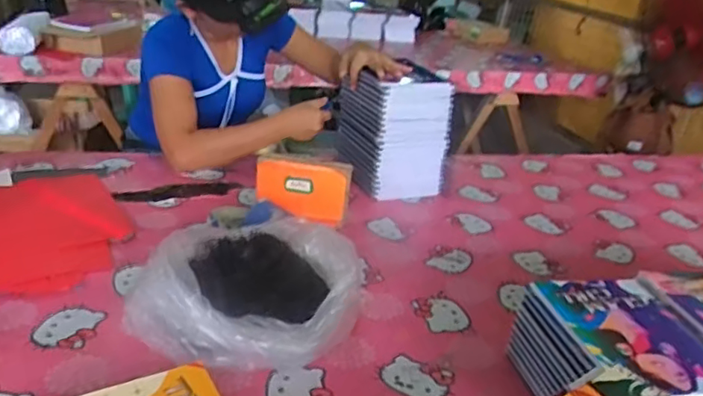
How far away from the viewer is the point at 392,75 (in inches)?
46.12

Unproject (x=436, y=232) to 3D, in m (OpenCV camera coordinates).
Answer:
(0.158, 0.064, 1.095)

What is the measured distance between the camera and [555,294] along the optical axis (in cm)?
71.1

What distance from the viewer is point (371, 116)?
1163mm

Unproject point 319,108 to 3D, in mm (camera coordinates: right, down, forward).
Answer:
(-66, -185, 1223)

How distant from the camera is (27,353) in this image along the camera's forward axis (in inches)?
27.56

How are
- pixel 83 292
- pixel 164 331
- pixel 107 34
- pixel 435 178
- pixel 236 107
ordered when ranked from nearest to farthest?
pixel 164 331, pixel 83 292, pixel 435 178, pixel 236 107, pixel 107 34

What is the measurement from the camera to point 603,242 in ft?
3.744

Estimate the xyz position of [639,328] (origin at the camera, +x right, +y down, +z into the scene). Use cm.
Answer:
(32.3, 14.6, 66.1)

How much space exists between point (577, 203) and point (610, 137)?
157.3 centimetres

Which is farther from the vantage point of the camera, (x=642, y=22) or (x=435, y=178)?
(x=642, y=22)

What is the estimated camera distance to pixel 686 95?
226.6 cm

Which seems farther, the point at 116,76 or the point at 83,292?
the point at 116,76

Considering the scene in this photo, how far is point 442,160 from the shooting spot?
1.195 meters

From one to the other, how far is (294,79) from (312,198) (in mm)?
1336

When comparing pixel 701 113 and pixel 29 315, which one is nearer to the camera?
pixel 29 315

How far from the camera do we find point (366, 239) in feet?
3.412

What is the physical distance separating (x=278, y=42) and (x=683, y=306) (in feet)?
3.592

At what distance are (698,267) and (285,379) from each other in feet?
2.840

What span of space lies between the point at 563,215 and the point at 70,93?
1.784 m

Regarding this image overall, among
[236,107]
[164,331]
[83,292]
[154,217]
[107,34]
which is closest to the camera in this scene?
[164,331]

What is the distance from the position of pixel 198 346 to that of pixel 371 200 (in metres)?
0.581

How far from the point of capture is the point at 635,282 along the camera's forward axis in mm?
756
